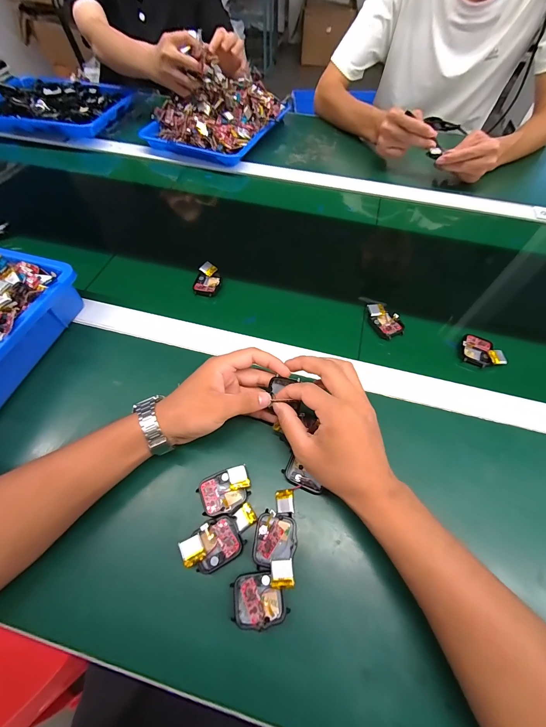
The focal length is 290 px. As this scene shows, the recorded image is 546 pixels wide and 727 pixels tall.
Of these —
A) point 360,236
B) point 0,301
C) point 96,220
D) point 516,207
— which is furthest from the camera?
point 96,220

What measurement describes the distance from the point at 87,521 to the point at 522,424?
476 millimetres

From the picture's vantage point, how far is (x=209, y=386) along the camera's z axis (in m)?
0.284

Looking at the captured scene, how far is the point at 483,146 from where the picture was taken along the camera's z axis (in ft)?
1.729

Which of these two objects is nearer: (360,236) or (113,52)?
(113,52)

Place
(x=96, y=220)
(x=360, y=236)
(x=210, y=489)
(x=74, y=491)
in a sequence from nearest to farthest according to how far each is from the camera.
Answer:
1. (x=74, y=491)
2. (x=210, y=489)
3. (x=360, y=236)
4. (x=96, y=220)

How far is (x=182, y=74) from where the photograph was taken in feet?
1.873

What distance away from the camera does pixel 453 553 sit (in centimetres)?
22.8

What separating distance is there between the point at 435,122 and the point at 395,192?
0.378 meters

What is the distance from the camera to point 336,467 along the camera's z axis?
0.248m

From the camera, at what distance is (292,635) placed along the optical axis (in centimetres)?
25.1

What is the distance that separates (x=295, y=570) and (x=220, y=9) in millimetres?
1231

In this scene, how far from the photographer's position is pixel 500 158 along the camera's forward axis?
0.599 m

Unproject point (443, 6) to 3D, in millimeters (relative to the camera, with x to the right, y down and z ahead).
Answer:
(346, -726, 598)

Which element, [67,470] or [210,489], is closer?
[67,470]

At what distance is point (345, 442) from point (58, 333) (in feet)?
1.245

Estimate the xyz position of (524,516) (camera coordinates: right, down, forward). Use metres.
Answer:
(0.255, 0.155, 0.298)

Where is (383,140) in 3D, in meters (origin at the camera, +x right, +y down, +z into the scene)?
(0.216, -0.438, 0.578)

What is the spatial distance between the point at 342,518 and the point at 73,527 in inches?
10.04

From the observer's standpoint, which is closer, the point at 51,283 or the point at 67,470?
the point at 67,470

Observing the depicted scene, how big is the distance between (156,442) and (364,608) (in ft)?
0.782

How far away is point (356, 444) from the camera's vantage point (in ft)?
0.804

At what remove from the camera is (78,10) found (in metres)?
0.643
